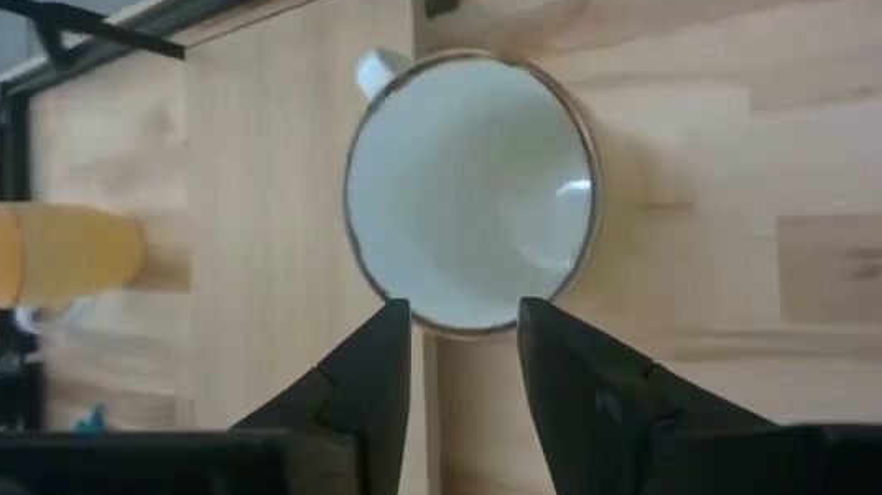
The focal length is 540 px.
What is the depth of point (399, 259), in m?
0.191
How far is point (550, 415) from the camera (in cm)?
8.6
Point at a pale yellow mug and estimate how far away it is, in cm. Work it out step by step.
Location: (61, 249)
Edge pixels: (62, 204), (62, 303)
Span in the image = 303 − 204 = 99 px
Physical span ≈ 8.2 cm
Depth = focal length × physical span ÷ span in the image = 540 × 8.2 ÷ 99 = 44.7 cm
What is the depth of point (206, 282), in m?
0.361
